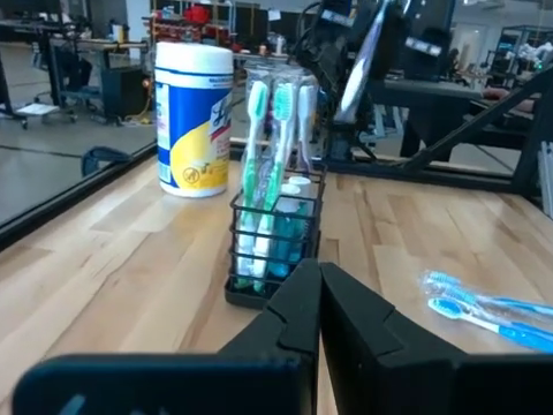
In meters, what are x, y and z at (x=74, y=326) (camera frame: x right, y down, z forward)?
(-0.173, 0.102, 0.319)

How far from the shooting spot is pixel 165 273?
394 mm

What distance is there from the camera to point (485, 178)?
0.72m

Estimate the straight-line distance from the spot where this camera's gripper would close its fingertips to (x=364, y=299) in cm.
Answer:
3.1

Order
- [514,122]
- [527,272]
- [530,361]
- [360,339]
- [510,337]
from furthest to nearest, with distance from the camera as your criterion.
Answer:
[514,122] → [527,272] → [510,337] → [360,339] → [530,361]

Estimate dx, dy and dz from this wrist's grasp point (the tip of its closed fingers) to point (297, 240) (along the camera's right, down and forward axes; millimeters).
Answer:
(7, 10, 234)

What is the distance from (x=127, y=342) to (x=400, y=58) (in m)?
0.49

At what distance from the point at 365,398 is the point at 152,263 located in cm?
38.0

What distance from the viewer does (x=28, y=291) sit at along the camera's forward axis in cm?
35.6

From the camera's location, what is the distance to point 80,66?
12.566 feet

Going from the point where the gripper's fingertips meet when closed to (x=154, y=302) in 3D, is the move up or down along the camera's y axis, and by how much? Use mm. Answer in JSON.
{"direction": "down", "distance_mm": 70}

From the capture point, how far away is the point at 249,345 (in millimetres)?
61

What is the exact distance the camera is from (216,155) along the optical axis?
56.2 centimetres

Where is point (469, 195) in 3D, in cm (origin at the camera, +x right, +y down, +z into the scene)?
(35.8, -2.2, 68.3)

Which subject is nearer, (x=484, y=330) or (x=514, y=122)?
(x=484, y=330)

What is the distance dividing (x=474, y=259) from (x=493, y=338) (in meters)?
0.15

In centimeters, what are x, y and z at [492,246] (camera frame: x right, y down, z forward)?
(29.6, 5.3, 50.3)

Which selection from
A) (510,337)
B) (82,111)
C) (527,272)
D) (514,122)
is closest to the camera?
(510,337)

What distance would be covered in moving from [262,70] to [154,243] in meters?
0.24

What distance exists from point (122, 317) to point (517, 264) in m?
0.46

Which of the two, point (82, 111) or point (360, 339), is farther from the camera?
point (82, 111)

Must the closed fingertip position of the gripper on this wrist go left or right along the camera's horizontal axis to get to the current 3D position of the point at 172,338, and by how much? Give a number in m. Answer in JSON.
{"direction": "left", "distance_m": 0.100}

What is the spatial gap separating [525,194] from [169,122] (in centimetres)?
66.6

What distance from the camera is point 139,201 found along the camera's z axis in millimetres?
550

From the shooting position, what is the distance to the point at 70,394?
36mm

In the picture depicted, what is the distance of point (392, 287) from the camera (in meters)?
0.40

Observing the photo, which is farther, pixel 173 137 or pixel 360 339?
pixel 173 137
